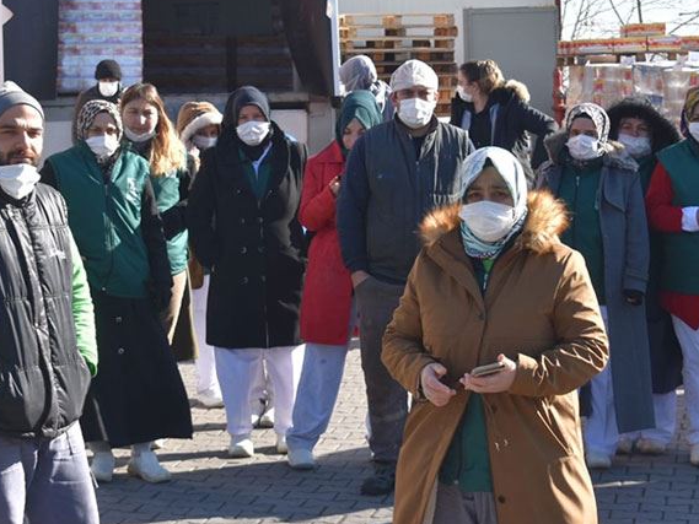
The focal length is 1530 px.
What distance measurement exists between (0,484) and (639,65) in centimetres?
1629

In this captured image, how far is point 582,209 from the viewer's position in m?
7.65

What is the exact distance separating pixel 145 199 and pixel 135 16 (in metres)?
7.45

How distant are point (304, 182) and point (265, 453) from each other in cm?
153

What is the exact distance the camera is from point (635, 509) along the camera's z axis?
7126mm

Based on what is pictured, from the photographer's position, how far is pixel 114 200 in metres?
7.52

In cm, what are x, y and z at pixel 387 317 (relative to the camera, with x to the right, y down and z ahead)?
(18, 26, 727)

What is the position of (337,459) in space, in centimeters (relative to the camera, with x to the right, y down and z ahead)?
(-7, 106, 821)

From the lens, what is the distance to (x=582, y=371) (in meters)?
4.46

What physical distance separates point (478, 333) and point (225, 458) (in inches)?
156

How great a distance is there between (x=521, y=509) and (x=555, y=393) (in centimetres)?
35

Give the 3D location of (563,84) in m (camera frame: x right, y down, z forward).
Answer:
(3.57, -2.97, 25.50)

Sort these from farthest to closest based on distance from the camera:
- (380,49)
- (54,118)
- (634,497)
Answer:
(380,49) → (54,118) → (634,497)

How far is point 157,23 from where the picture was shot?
19831 mm

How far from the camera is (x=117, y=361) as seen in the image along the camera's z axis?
25.1 feet

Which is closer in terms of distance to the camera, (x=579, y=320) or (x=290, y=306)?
(x=579, y=320)

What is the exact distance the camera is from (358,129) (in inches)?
310

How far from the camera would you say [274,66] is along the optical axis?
17.0 metres

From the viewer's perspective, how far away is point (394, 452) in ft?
24.5

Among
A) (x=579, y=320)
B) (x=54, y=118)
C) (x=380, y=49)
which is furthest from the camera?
(x=380, y=49)

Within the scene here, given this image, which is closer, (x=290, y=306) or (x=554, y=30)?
(x=290, y=306)

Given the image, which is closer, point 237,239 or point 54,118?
point 237,239

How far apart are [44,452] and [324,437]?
157 inches
